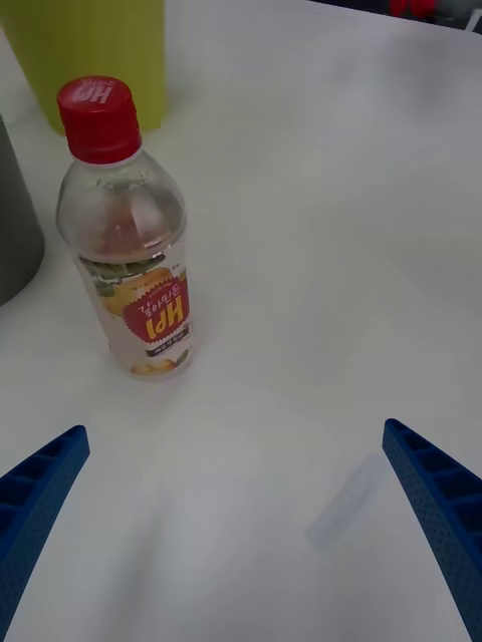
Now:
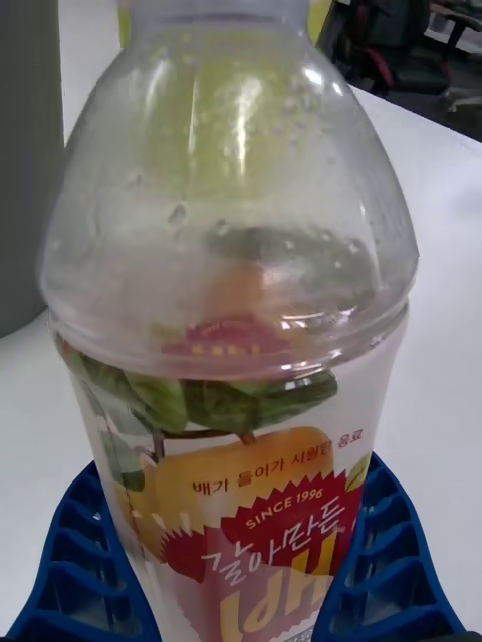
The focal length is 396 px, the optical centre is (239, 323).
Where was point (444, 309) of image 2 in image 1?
[329, 170]
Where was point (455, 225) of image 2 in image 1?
[329, 97]
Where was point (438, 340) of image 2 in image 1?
[327, 194]
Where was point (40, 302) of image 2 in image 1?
[33, 255]
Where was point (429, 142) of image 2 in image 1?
[297, 23]
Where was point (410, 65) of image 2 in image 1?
out of view
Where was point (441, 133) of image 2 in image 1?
[307, 9]
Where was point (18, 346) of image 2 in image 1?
[31, 290]
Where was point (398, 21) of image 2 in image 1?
out of view
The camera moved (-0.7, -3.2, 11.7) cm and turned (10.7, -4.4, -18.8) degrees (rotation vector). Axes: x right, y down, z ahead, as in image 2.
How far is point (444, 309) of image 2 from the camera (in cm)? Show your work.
Match in image 1: (329, 170)
Lens distortion: small
Without the rotation = (329, 170) rotated by (-10.7, 4.4, 18.8) degrees = (388, 287)
Parallax in x = 388 - 444 = -56 px
Pixels from centre = 388 - 239 = 149 px
Depth = (focal length × move right - pixels from centre × move ahead) / parallax = (396 × (-0.7) - 149 × 11.7) / (-56) = (-277.2 - 1743.3) / (-56) = -2020.5 / (-56) = 36.1 cm
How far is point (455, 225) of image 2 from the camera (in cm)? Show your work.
Match in image 1: (329, 97)
Lens distortion: small
Without the rotation = (329, 97) rotated by (-10.7, 4.4, 18.8) degrees = (407, 223)
Parallax in x = 407 - 455 = -48 px
Pixels from centre = 407 - 239 = 168 px
Depth = (focal length × move right - pixels from centre × move ahead) / parallax = (396 × (-0.7) - 168 × 11.7) / (-48) = (-277.2 - 1965.6) / (-48) = -2242.8 / (-48) = 46.7 cm
